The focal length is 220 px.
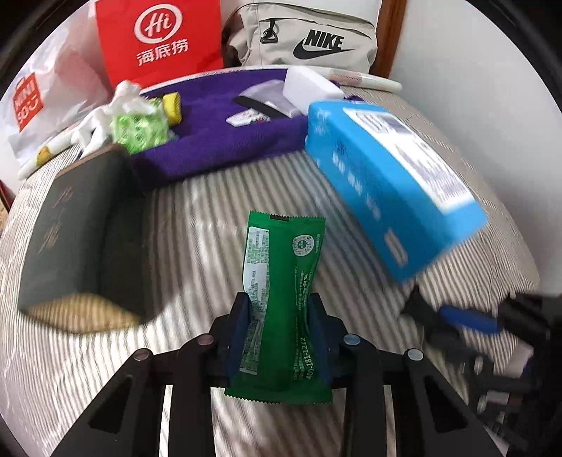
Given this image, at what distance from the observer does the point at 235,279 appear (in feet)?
0.439

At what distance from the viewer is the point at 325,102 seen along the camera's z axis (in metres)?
0.151

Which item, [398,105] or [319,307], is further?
[398,105]

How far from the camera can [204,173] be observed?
0.178 metres

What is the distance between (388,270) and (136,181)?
0.198 meters

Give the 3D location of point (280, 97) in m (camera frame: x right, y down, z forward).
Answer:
(0.004, -0.202, 0.249)

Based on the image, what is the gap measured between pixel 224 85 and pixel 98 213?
0.292m

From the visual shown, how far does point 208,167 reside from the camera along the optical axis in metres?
0.173

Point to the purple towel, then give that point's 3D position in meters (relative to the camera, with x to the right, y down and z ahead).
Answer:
(224, 141), at (-0.043, -0.084, 0.159)

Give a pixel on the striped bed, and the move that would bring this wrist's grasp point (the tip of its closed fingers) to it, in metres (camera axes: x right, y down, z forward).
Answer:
[196, 218], offset (-0.061, -0.054, 0.026)

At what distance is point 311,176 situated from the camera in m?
0.186

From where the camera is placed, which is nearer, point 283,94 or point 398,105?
point 283,94

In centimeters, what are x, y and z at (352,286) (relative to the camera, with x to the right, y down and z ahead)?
(5.0, 2.8, 13.5)

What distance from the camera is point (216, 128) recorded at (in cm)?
21.1

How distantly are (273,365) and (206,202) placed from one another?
0.128 meters

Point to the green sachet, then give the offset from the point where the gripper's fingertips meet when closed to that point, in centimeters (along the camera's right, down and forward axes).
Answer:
(281, 281), offset (0.2, -1.4, -1.1)

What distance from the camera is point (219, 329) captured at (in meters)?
0.086

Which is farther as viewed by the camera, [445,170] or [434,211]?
[445,170]

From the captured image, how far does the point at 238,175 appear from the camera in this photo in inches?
7.13

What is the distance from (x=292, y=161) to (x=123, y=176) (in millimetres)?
148
